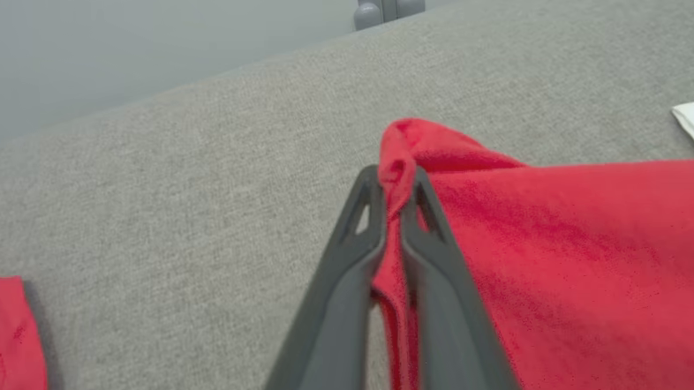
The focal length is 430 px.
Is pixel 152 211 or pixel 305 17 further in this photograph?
pixel 305 17

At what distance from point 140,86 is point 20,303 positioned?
1.496ft

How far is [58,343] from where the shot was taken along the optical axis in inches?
6.86

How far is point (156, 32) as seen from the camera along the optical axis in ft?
1.721

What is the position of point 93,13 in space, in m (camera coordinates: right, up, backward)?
(-0.290, 0.207, -0.489)

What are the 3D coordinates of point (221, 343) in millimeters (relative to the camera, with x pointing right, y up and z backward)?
(-45, -53, -162)

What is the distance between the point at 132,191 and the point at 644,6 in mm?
325

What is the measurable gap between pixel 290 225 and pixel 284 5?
441mm

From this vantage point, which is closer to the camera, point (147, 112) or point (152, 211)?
point (152, 211)

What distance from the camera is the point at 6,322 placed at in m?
0.171

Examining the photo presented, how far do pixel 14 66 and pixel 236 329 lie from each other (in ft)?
1.729

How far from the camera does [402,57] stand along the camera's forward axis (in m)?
0.265

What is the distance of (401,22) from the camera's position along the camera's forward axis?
0.300m

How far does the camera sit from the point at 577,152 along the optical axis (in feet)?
0.612

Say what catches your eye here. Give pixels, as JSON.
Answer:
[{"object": "garment", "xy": [653, 294]}]

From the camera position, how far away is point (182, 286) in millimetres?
180

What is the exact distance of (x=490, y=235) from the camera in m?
0.144

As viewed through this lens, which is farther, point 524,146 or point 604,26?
point 604,26
